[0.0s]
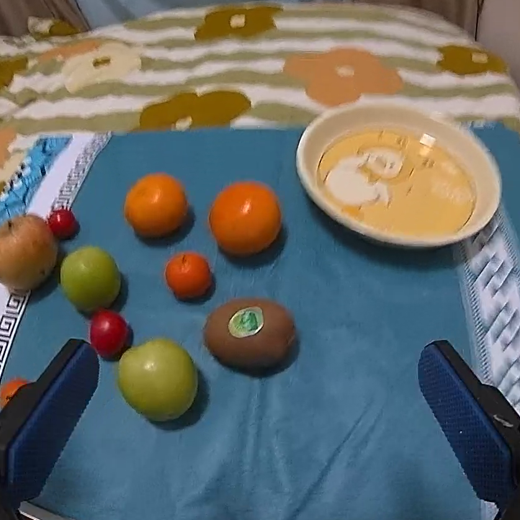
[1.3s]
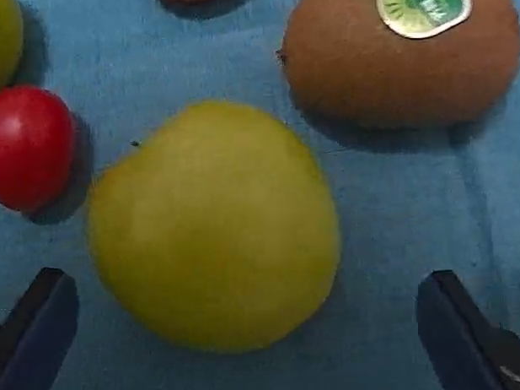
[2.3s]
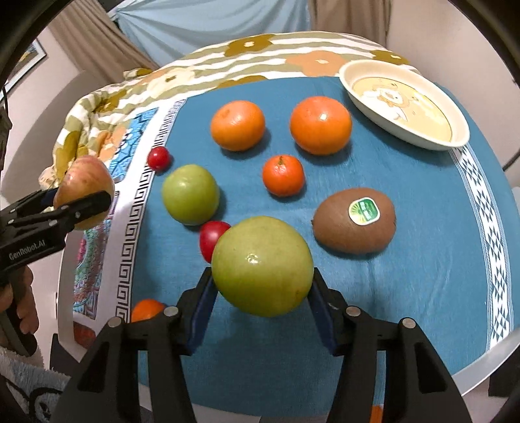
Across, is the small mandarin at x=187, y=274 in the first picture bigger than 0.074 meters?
no
